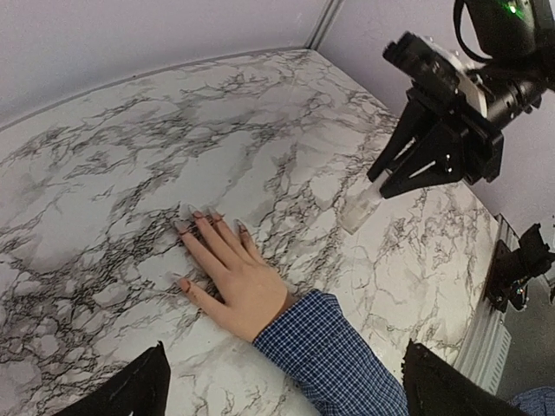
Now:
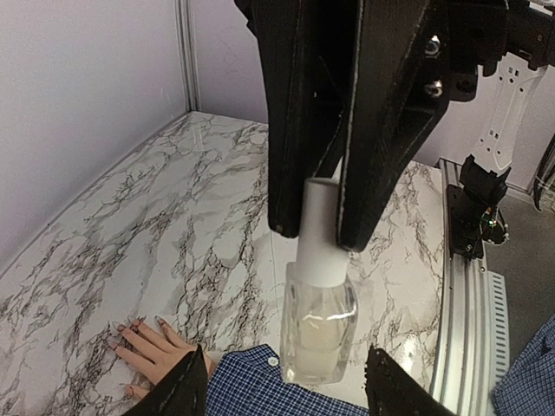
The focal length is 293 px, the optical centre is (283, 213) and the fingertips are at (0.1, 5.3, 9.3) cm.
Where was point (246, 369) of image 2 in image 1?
[331, 312]
